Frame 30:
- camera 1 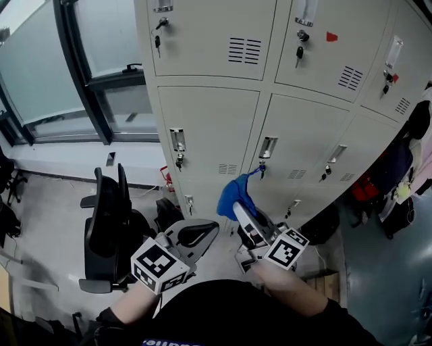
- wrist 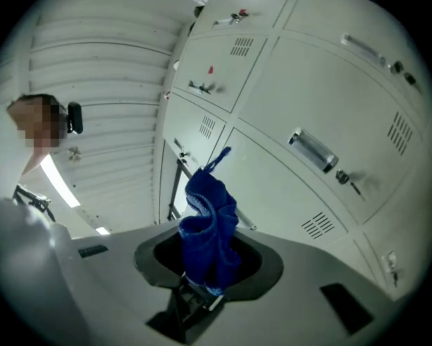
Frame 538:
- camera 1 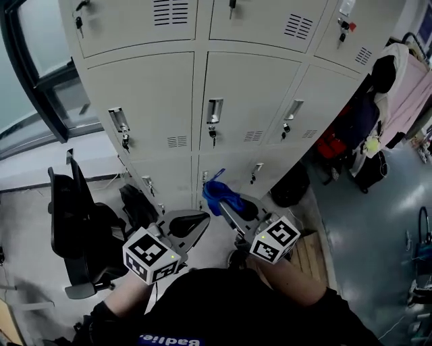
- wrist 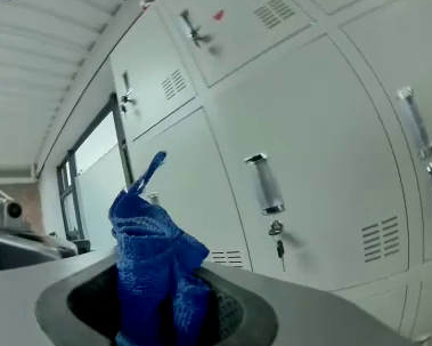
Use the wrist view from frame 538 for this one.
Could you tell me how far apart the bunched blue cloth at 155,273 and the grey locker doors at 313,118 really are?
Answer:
12.6 inches
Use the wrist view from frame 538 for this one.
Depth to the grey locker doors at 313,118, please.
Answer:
11.3 inches
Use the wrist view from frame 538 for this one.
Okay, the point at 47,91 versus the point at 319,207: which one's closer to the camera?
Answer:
The point at 319,207
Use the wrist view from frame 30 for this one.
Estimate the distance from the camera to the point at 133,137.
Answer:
54.6 inches
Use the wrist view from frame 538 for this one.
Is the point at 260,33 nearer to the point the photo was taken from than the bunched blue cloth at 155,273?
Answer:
No
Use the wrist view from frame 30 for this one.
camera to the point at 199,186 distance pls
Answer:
4.9 inches
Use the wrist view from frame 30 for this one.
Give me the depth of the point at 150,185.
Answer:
94.2 inches
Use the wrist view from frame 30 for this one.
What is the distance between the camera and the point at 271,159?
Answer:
9.7 inches
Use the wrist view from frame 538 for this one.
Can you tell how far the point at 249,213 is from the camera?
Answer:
13.5 inches
